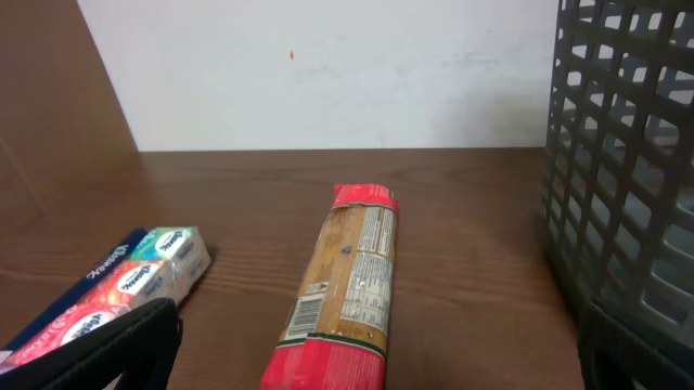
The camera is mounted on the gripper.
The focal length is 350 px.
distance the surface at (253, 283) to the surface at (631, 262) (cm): 32
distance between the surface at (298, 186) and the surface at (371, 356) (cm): 32
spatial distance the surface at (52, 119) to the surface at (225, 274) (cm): 42
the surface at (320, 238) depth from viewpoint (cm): 39
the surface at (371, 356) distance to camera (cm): 26
